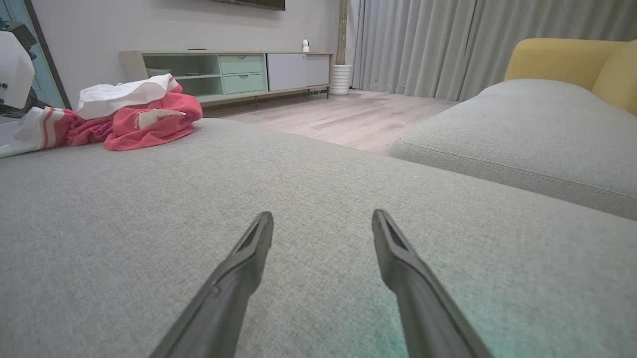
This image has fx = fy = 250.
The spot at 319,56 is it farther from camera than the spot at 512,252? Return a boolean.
True
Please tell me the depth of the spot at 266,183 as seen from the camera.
0.20 meters
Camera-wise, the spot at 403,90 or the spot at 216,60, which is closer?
The spot at 216,60
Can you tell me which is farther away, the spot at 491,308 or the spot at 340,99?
The spot at 340,99
